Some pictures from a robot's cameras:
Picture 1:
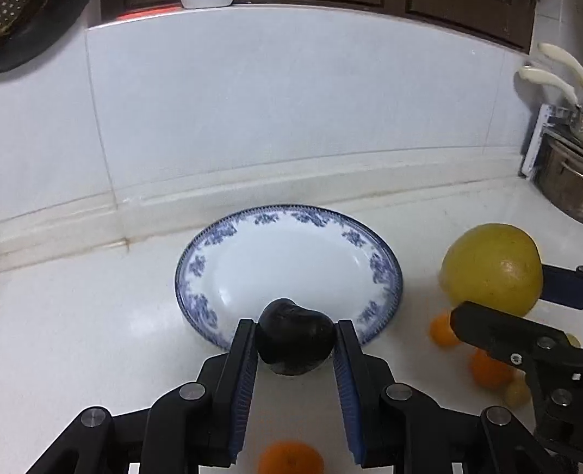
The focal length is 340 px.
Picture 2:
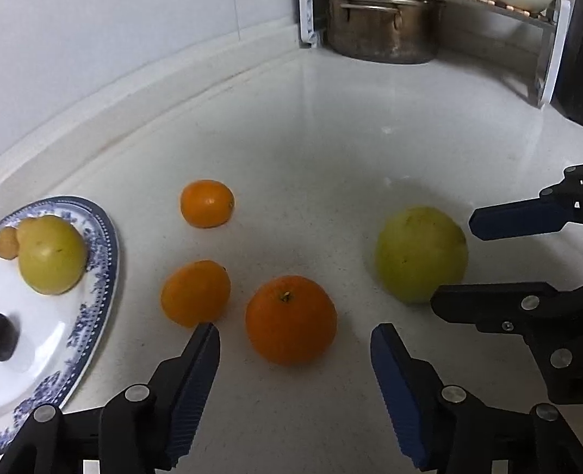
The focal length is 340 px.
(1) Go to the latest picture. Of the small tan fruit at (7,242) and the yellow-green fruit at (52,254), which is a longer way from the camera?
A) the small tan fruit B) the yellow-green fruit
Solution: A
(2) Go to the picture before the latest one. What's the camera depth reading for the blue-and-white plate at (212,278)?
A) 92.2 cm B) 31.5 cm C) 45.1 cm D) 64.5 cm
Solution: B
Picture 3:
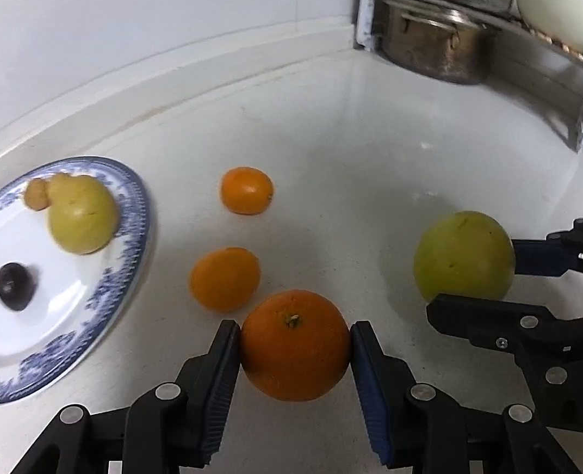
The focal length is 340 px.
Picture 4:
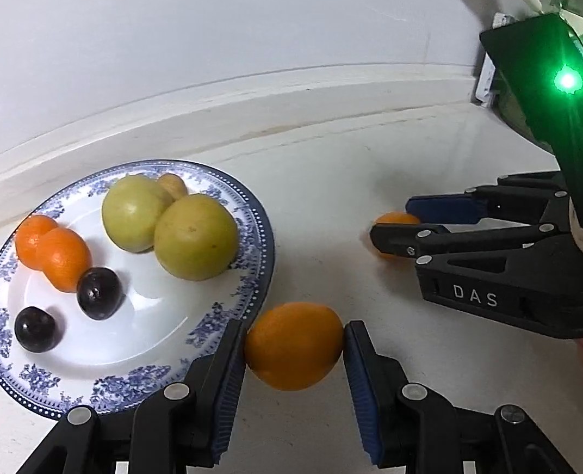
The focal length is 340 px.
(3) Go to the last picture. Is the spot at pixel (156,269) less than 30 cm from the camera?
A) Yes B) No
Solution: A
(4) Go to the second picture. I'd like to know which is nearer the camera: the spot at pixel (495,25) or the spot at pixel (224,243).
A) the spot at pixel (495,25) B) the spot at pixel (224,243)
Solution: B
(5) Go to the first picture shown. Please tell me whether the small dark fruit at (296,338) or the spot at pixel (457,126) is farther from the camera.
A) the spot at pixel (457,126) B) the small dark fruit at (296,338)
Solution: A
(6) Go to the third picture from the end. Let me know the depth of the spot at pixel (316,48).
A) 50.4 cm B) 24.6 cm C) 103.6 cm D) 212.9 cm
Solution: A
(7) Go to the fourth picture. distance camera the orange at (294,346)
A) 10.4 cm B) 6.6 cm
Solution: A
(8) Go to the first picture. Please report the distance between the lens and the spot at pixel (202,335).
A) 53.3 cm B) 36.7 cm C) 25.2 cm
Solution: C
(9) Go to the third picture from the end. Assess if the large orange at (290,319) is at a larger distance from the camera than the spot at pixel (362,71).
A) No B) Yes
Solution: A
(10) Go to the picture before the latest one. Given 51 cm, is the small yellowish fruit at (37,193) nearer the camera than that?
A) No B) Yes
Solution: B
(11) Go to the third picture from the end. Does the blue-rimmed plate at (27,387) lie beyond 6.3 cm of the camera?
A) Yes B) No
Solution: A
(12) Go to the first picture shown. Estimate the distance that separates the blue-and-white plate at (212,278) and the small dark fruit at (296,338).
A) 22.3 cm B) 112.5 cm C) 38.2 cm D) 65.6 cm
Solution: A
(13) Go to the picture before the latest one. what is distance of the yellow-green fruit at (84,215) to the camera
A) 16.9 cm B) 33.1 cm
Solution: A
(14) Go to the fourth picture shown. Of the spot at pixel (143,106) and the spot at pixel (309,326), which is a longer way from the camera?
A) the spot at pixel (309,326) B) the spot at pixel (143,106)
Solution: B
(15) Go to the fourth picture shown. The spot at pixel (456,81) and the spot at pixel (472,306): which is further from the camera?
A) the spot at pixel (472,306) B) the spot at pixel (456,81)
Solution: B
